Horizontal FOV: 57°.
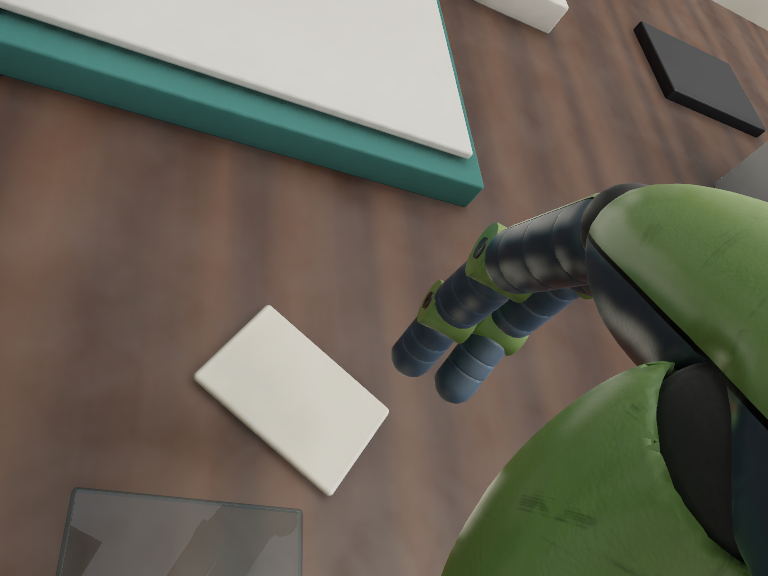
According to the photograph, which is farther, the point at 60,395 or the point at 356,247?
the point at 356,247

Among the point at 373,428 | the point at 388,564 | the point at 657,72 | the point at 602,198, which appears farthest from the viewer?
the point at 657,72

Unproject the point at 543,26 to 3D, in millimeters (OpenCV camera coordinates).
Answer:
(132, -216, 590)

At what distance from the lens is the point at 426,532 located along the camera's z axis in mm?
285

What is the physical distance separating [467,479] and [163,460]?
0.426 ft

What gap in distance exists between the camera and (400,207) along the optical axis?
1.266 ft

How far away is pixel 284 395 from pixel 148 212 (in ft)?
0.325

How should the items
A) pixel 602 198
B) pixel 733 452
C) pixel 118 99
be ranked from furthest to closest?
pixel 118 99
pixel 602 198
pixel 733 452

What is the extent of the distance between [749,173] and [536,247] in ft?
1.624

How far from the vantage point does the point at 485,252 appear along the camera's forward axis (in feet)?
0.584

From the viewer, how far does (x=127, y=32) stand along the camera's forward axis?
317 millimetres

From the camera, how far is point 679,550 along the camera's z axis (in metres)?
0.073

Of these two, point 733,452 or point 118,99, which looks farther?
point 118,99

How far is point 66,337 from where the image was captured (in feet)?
0.845

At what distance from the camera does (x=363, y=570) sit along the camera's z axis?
26.4cm

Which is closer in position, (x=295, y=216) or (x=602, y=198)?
(x=602, y=198)

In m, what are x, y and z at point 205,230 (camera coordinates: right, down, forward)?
(-0.079, -0.025, 0.314)

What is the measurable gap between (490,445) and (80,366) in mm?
178

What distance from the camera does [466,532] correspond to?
0.094 meters

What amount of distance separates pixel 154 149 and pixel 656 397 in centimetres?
29.0

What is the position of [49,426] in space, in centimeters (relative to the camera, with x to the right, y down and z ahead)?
(-11.2, 4.6, 23.8)

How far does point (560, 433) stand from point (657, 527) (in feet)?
0.050

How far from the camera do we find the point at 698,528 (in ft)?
0.238
